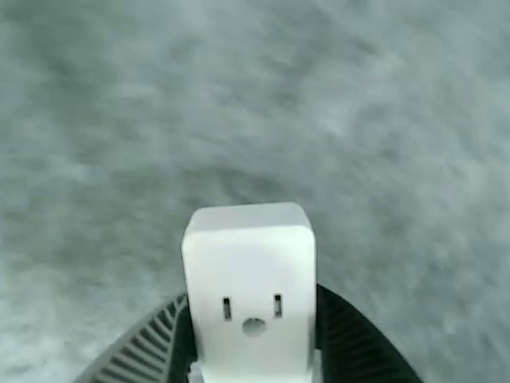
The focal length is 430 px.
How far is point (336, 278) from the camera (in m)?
0.135
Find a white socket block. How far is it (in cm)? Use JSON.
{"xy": [248, 255], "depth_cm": 10.1}
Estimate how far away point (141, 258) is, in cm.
13.8
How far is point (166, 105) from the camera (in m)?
0.117
